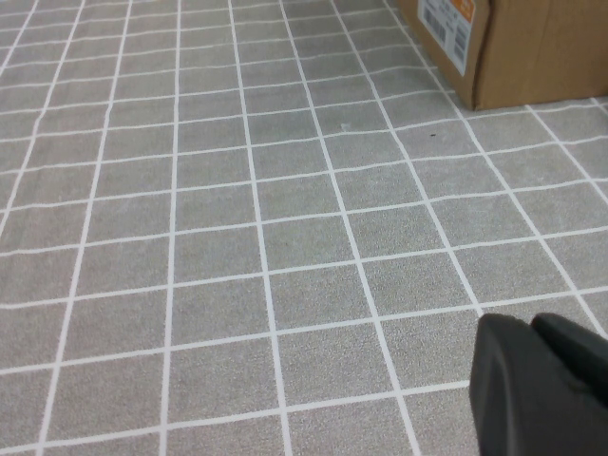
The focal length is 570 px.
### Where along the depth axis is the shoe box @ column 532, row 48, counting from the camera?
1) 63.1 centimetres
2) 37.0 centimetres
2

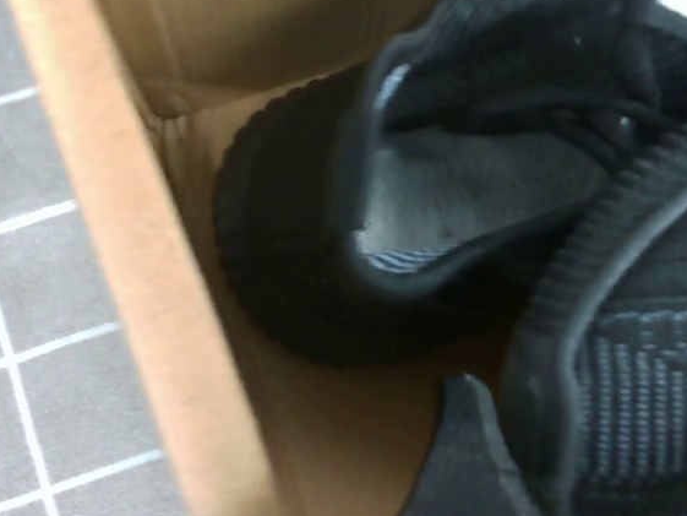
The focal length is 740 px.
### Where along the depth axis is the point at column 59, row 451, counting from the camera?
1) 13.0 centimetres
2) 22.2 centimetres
2

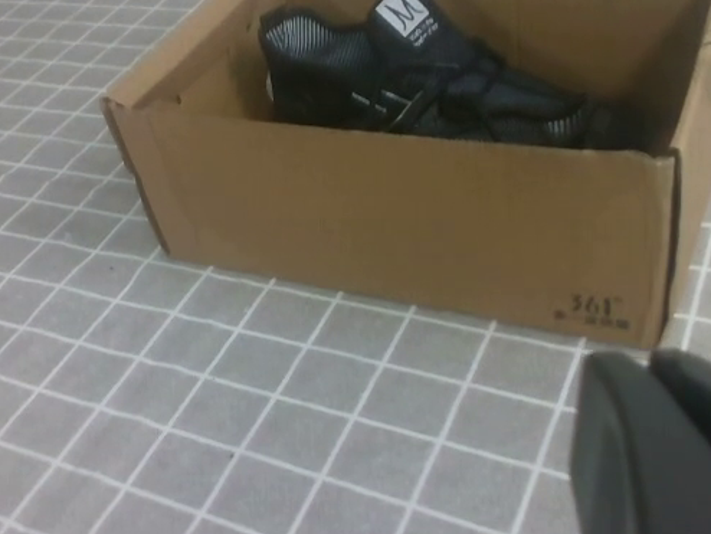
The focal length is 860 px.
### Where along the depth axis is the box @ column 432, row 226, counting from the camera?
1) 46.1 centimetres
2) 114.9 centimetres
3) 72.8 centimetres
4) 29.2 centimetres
1

